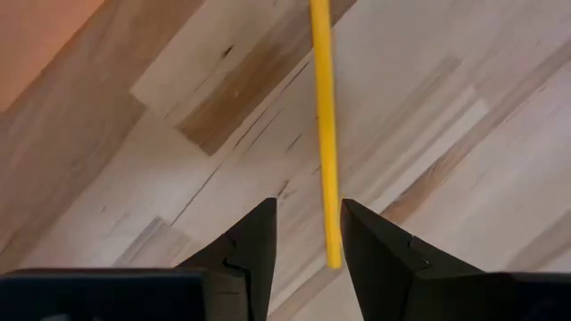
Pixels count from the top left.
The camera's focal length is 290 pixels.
1. Where does the long thin yellow pencil near x=322, y=53 sit relative to the end effector, in its frame, along all three axes?
Right 0.5 cm, up 5.7 cm, forward 3.7 cm
